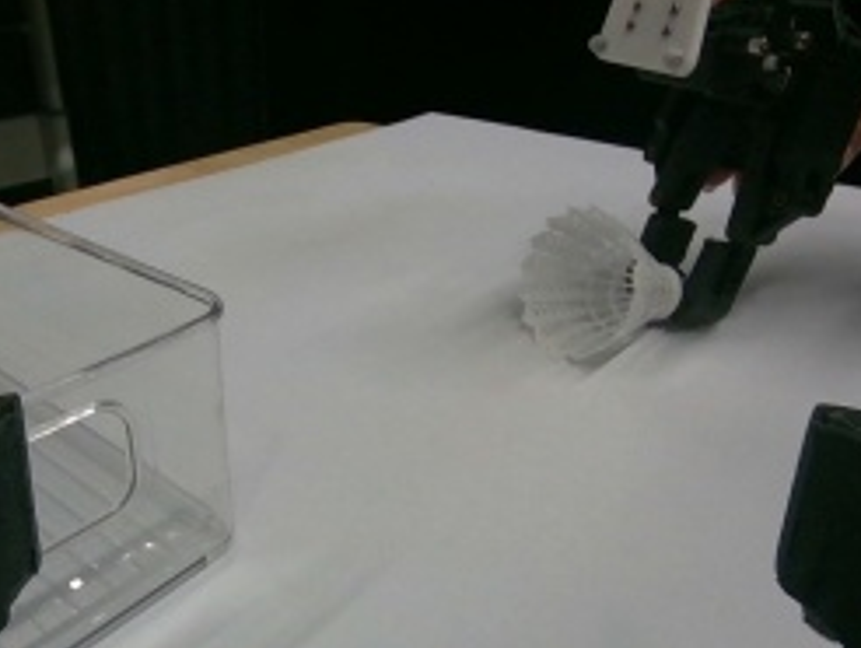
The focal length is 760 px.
[request] From this photo, how wide is the white plastic shuttlecock? Answer in m.
[reply] 0.059
